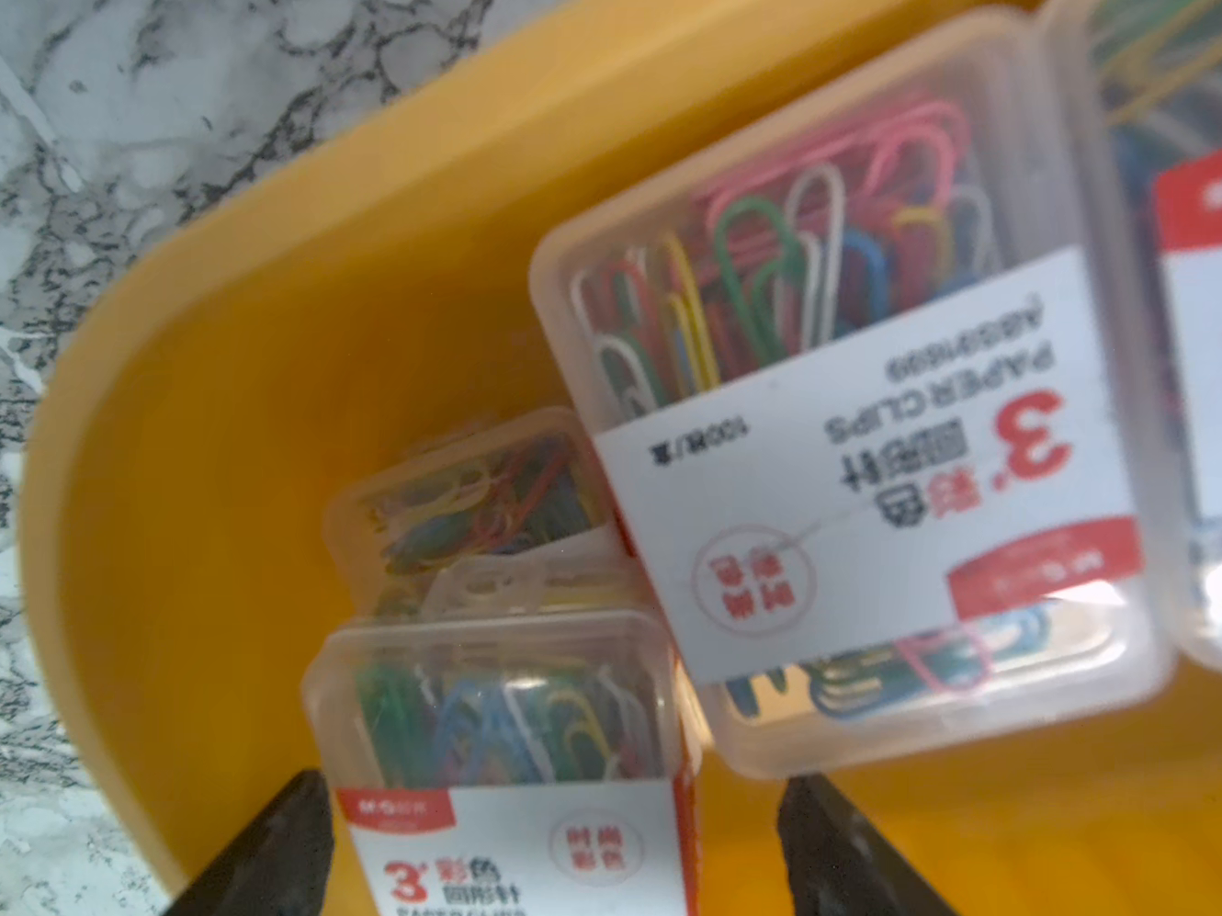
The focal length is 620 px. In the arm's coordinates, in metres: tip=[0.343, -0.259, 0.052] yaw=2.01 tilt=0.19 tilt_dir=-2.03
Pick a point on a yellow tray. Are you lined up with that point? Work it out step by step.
Yellow tray: at (1179, 844)
Spot straight below the gripper: (547, 800)
Gap right in the picture ≈ 0.116 m
Gap up in the picture ≈ -0.025 m
Picture right, in the arm's axes = (cos(yaw), sin(yaw)) = (cos(2.01), sin(2.01)) = (-0.425, 0.905)
Picture up, in the arm's axes = (-sin(yaw), cos(yaw)) = (-0.905, -0.425)
Move = gap right * picture right + gap up * picture up = 0.116 * (-0.425, 0.905) + (-0.025) * (-0.905, -0.425) = (-0.027, 0.116) m
Target = tip + move = (0.343, -0.259) + (-0.027, 0.116) = (0.316, -0.143) m
Length of the move = sqrt((-0.027)^2 + 0.116^2) = 0.119 m
Lined up (within 0.02 m)? 0.119 >= 0.02, so no
